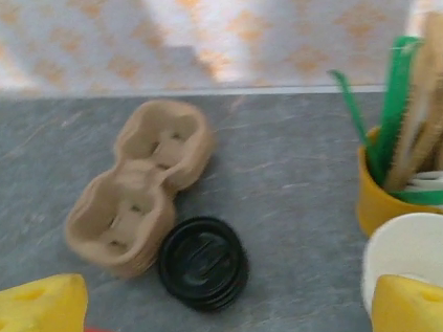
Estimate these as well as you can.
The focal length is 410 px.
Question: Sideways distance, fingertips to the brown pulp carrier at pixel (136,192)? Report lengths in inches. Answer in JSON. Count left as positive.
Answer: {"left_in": 4.2}

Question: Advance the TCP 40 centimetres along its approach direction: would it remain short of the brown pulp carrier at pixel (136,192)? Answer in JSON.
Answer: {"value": false}

